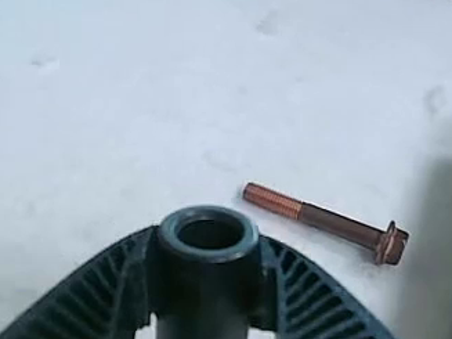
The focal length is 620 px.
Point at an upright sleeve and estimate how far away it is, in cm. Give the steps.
Pixel: (205, 299)
Edges: (157, 304), (259, 307)
Span in pixels = sqrt((259 - 157)^2 + (307 - 304)^2) = 102 px
Real span: about 2.1 cm
Distance from the camera = focal length * real span / span in pixels = 620 * 2.1 / 102 = 12.8 cm
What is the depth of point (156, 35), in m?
0.379
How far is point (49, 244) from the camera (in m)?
0.263
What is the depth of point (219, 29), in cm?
38.8
